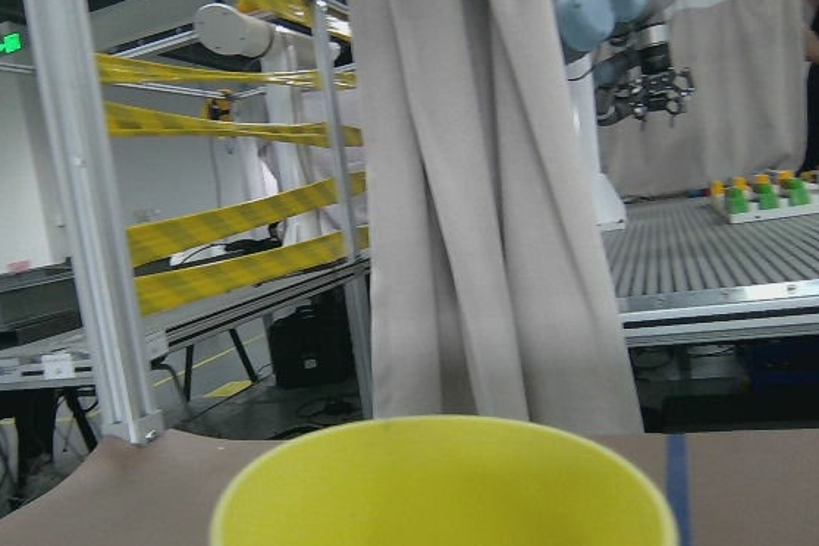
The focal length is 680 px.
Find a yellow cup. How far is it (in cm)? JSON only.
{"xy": [502, 542], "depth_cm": 14.5}
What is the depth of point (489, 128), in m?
0.97
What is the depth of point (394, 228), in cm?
99.6
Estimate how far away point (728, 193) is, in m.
1.70
